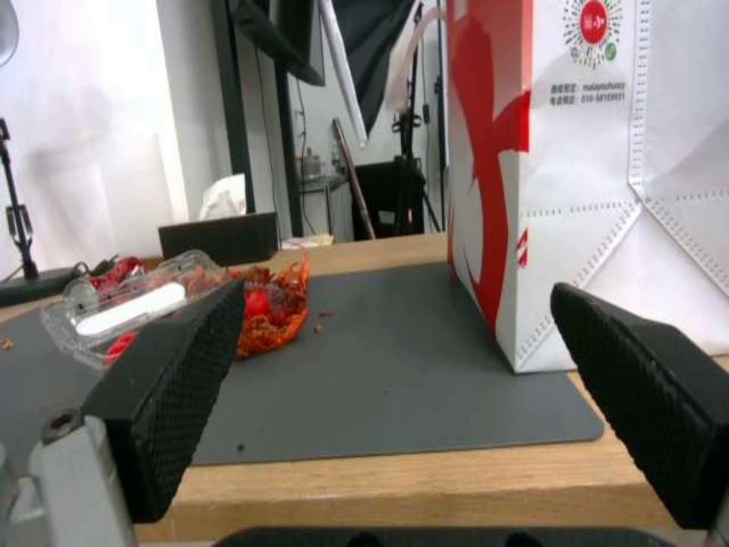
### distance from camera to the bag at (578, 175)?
26.2 centimetres

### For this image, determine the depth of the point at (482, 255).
34.3 centimetres

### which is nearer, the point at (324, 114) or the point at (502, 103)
The point at (502, 103)

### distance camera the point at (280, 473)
22.7 centimetres

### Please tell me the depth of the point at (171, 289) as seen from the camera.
51.2 centimetres

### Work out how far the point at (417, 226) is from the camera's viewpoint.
238.2 centimetres

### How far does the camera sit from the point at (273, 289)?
46.9 centimetres

